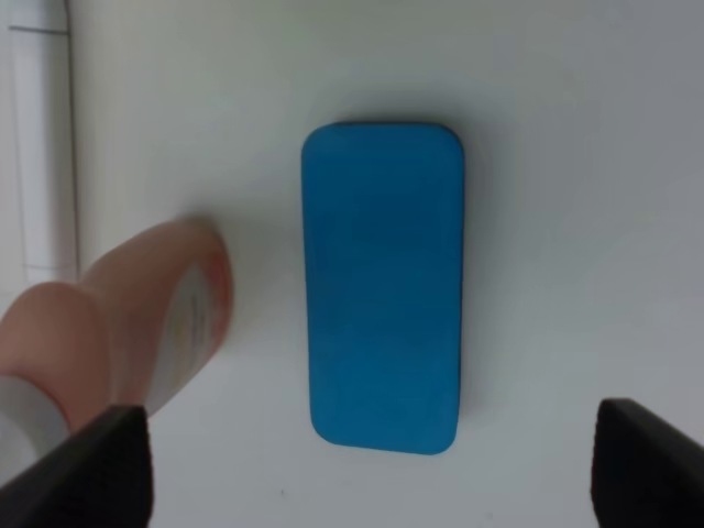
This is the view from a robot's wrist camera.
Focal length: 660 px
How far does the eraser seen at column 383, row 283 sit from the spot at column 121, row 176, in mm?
Close to 103 mm.
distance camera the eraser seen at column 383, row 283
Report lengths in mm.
That's 212 mm.
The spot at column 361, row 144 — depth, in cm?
About 20.2 cm from the camera.
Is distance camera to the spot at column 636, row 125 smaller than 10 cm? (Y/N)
N
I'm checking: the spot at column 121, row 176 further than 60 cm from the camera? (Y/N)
N
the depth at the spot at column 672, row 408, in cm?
It's roughly 22.3 cm from the lens.
